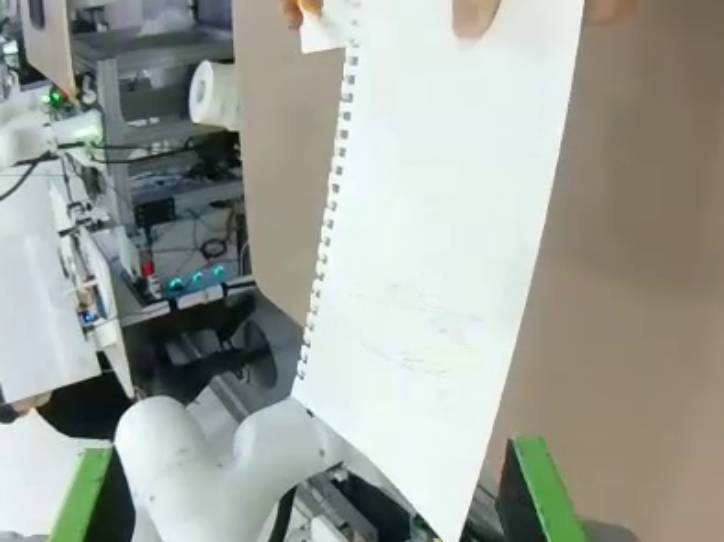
Query: Compared with pixel x=177, y=217, is pixel x=664, y=92 farther from the camera?
Result: No
Query: what depth is pixel x=114, y=21 at
Result: Around 9.1 ft
Query: What is the distance between the camera and pixel x=276, y=496?
Result: Around 2.7 ft
Query: how far apart pixel x=237, y=151 and pixel x=276, y=496
Result: Around 6.4 ft
Query: Looking at this photo, what's the depth of pixel x=237, y=151?
Result: Around 8.4 ft
Query: What's the distance between pixel x=177, y=217 and pixel x=713, y=210?
Result: Around 8.2 ft
Query: Let me know whether pixel x=713, y=210 is farther from the camera than 0.6 ft.
Result: Yes
